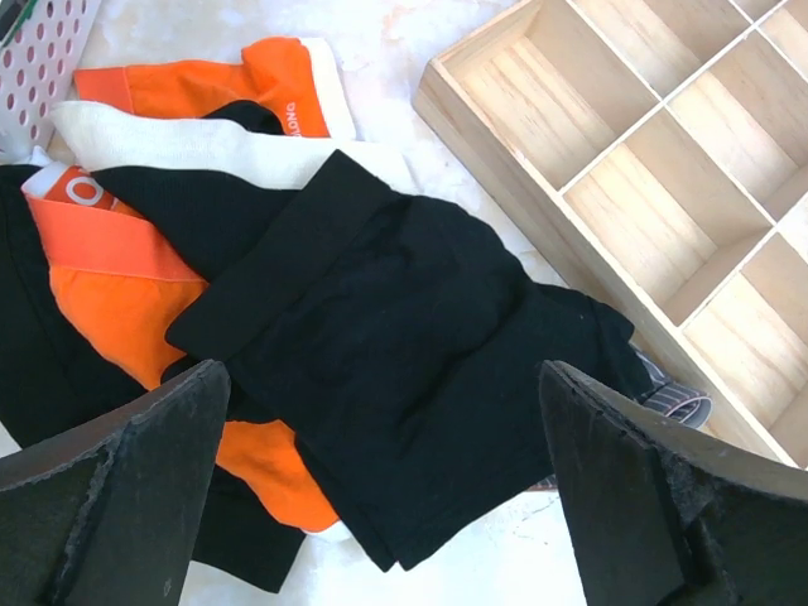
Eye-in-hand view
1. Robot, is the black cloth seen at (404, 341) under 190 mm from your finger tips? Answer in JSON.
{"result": true}
